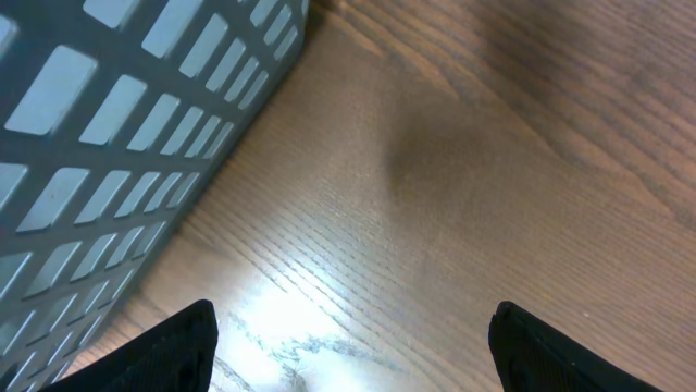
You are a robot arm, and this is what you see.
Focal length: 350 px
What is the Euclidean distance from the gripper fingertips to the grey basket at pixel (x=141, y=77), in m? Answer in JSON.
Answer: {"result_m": 0.105}
